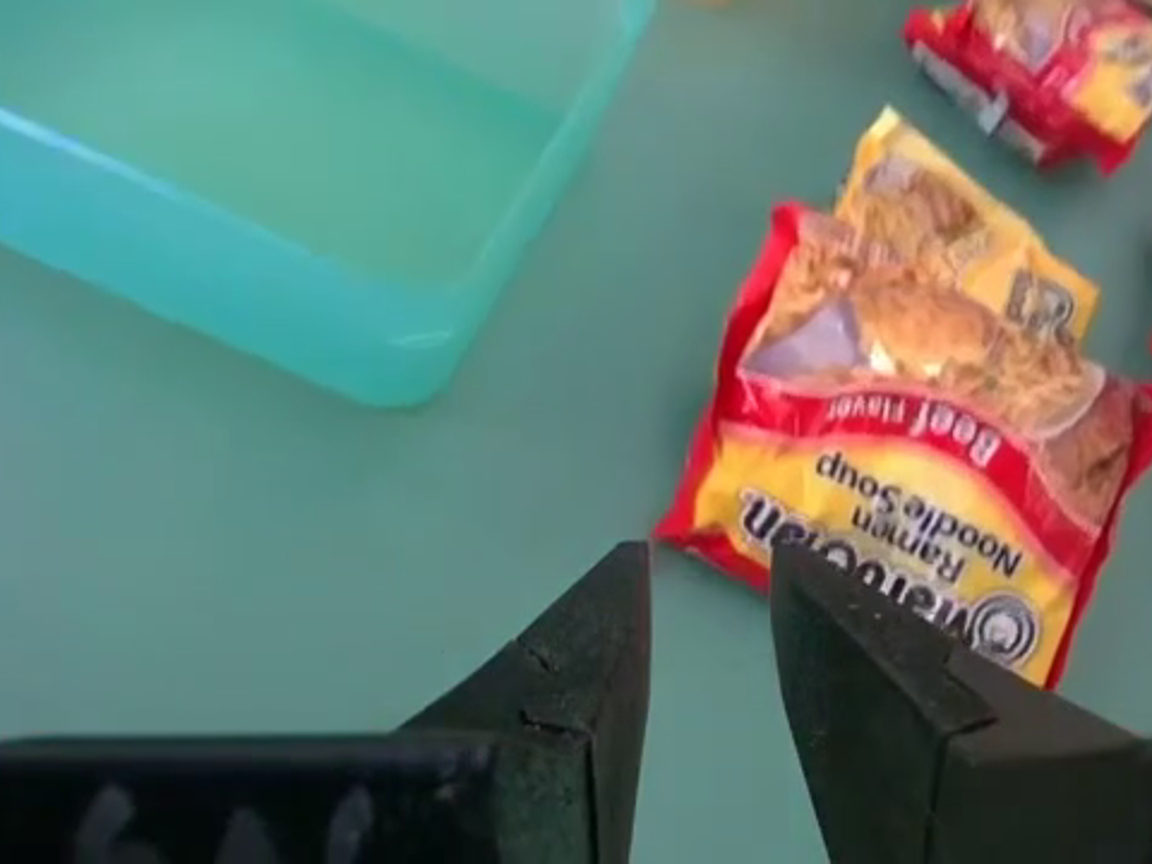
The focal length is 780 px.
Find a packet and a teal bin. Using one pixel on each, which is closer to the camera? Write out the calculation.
Packet: at (920, 445), depth: about 22.4 cm
Teal bin: at (286, 164), depth: about 26.5 cm
Depths: 22.4 < 26.5
Closer to the camera: packet
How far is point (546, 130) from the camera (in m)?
0.311
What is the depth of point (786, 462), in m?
0.227
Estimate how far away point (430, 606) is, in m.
0.209
